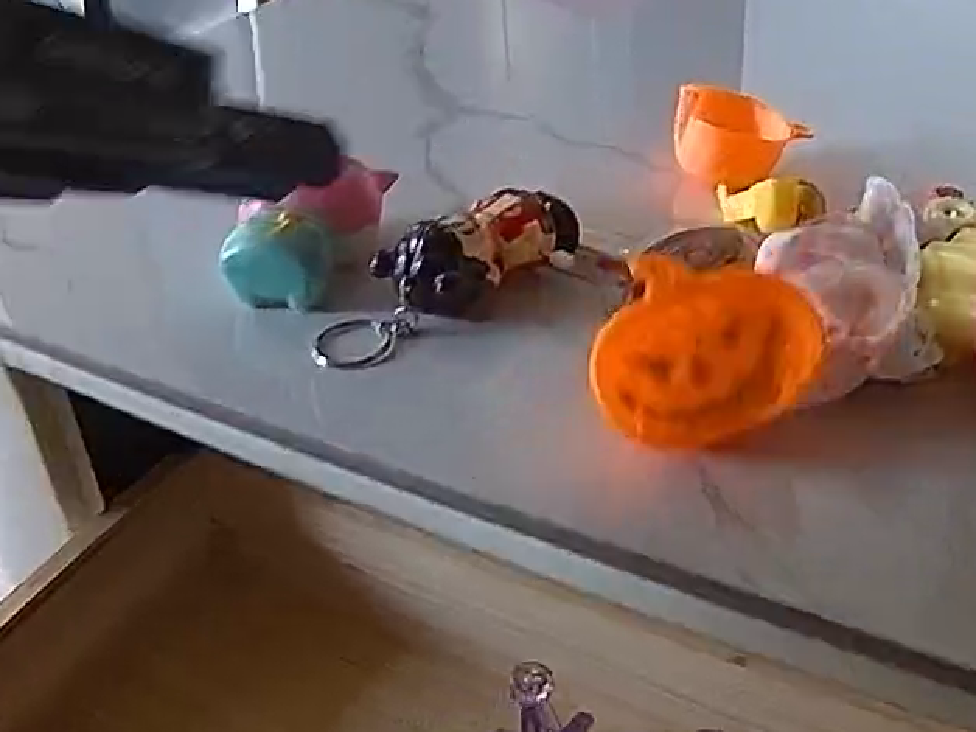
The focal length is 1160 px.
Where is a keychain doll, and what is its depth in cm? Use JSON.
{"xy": [485, 246], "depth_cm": 33.0}
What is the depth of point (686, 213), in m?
0.37
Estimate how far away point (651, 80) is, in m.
0.46
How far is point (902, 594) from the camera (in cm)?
24.4
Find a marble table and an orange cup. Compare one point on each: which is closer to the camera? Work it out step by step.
Marble table: at (959, 549), depth ≈ 25.4 cm
Orange cup: at (734, 122), depth ≈ 38.0 cm
Depths: 25.4 < 38.0
Answer: marble table
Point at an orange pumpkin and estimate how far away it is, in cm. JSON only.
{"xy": [711, 370], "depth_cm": 27.6}
